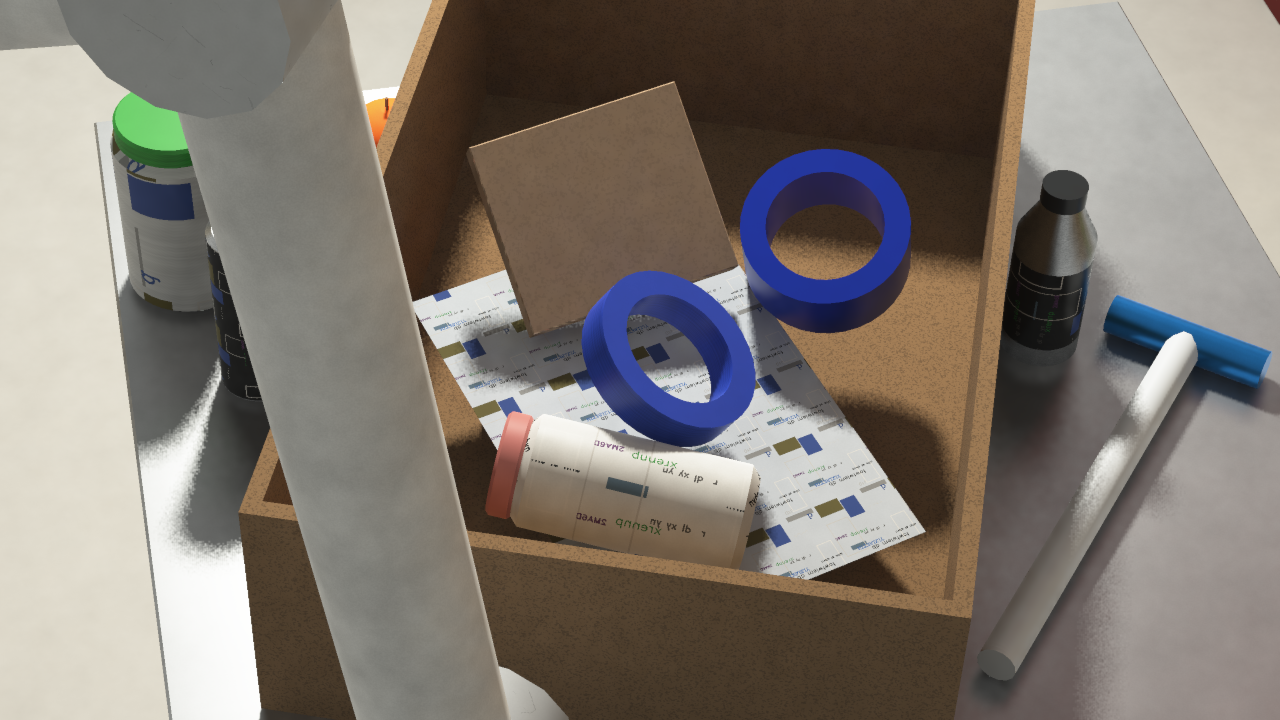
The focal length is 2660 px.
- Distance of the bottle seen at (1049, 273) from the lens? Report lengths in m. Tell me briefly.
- Roughly 1.74 m.
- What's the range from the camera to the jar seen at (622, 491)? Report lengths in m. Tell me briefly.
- 1.55 m or so.
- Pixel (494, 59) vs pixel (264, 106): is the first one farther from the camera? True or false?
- true
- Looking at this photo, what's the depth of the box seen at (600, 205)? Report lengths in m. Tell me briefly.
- Approximately 1.69 m.
